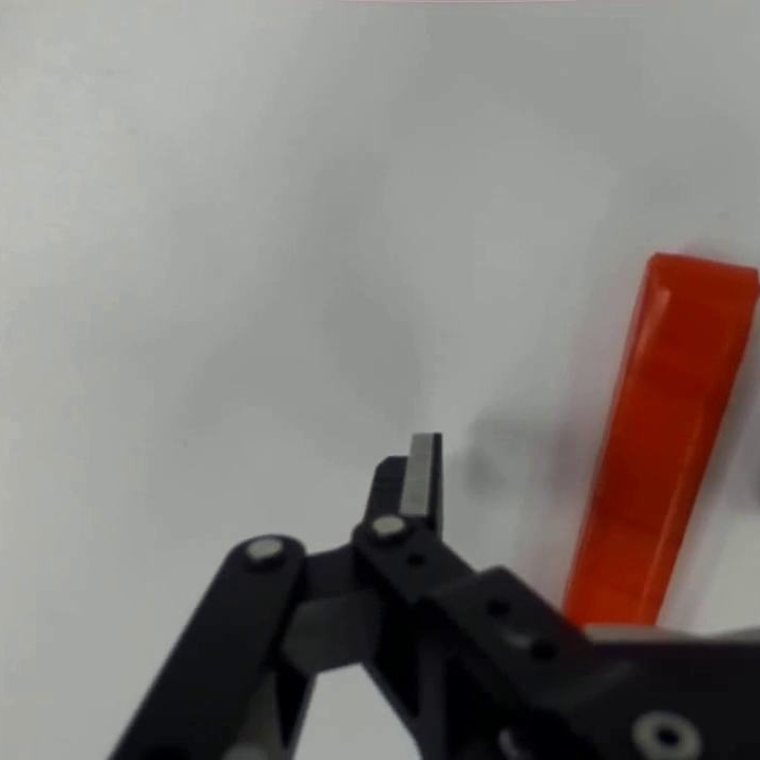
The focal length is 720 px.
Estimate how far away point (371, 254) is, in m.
0.16
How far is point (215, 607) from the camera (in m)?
0.10
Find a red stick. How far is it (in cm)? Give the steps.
Position in the image: (670, 432)
Edges: (605, 430), (712, 458)
Size in the image = √((712 − 605)² + (458 − 430)²) = 111 px
Real size ≈ 2.2 cm
Distance = focal length × real size ÷ size in the image = 720 × 2.2 ÷ 111 = 14.3 cm
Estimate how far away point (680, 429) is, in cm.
14.6
